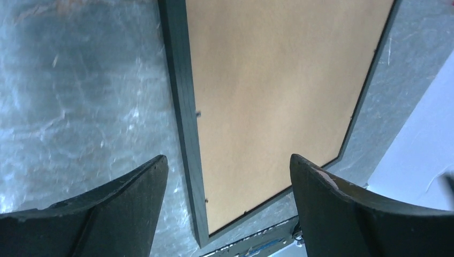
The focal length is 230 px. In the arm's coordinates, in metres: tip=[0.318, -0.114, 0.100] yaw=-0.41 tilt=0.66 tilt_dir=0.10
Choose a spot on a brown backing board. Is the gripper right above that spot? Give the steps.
Brown backing board: at (282, 52)
Where the gripper would land: (174, 107)
Error right in the picture ≈ 0.131 m
Error up in the picture ≈ 0.028 m
Picture right, in the arm's axes = (cos(yaw), sin(yaw)) = (cos(-0.41), sin(-0.41)) = (0.917, -0.399)
Picture up, in the arm's axes = (-sin(yaw), cos(yaw)) = (0.399, 0.917)
Move = error right · picture right + error up · picture up = 0.131 · (0.917, -0.399) + 0.028 · (0.399, 0.917) = (0.131, -0.027) m
Goal = tip + move = (0.318, -0.114) + (0.131, -0.027) = (0.449, -0.141) m
Length of the move = √(0.131² + (-0.027)²) = 0.134 m
Lined up (within 0.02 m)? 0.134 ≥ 0.02, so no
